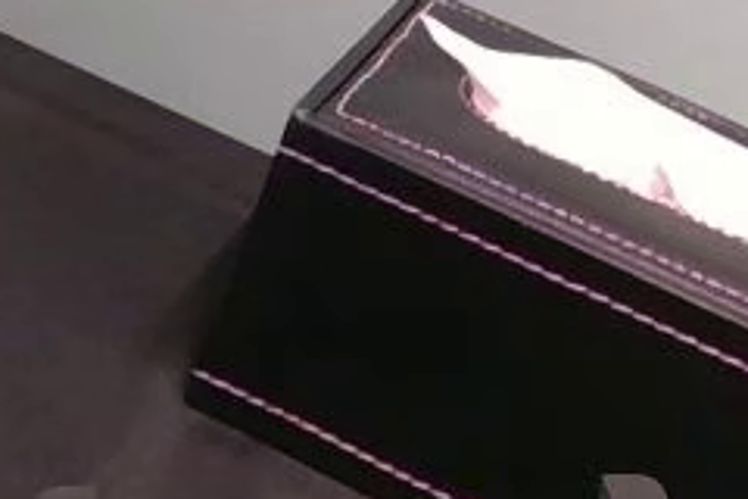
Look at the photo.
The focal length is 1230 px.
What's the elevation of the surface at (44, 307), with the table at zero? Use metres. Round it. 0.00
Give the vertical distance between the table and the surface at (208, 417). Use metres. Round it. 0.00
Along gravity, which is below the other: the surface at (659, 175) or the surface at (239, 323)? surface at (239, 323)
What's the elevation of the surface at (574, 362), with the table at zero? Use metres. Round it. 0.07
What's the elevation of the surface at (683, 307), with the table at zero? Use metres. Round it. 0.09
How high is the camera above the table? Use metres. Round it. 0.23
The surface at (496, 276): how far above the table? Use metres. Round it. 0.08
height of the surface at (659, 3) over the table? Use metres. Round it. 0.04
